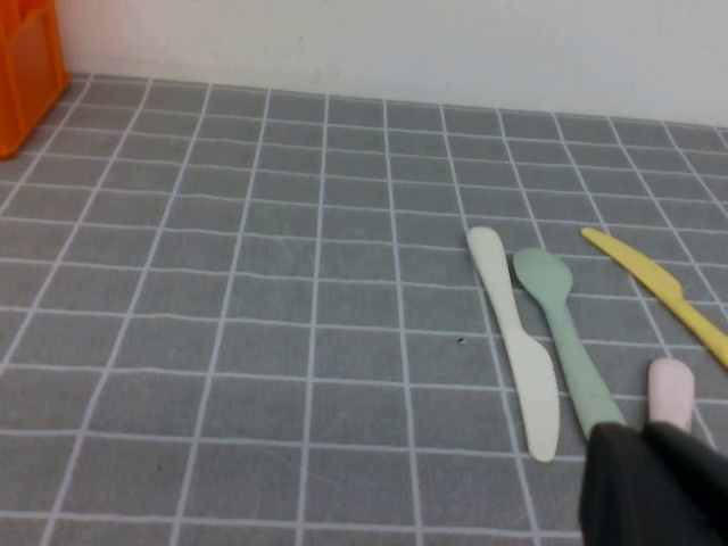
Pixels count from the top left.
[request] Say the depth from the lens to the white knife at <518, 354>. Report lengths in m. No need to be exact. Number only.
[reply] 0.38
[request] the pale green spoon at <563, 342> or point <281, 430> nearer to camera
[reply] point <281, 430>
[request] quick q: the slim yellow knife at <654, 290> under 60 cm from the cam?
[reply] Yes.
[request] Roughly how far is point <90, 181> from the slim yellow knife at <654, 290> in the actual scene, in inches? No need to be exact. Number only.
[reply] 15
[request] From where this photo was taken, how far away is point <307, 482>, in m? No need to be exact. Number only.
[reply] 0.31
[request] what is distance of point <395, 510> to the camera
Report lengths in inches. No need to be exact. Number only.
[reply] 12
